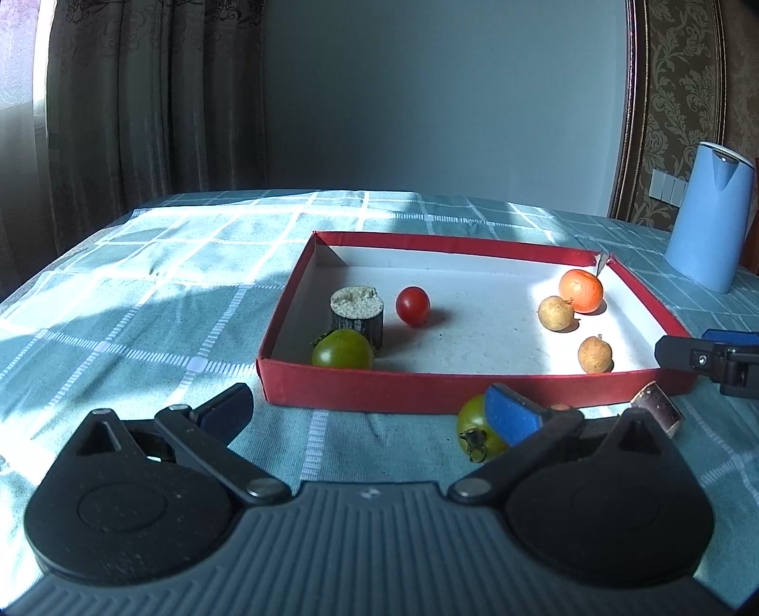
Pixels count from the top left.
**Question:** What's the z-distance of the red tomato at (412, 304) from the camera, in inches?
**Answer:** It's roughly 9.9 in from the lens.

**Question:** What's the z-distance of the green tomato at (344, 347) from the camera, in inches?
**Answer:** It's roughly 7.4 in from the lens.

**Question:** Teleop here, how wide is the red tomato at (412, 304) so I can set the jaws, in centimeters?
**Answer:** roughly 2.5 cm

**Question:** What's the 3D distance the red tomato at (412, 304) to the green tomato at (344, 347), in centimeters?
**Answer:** Around 7.9 cm, point to point.

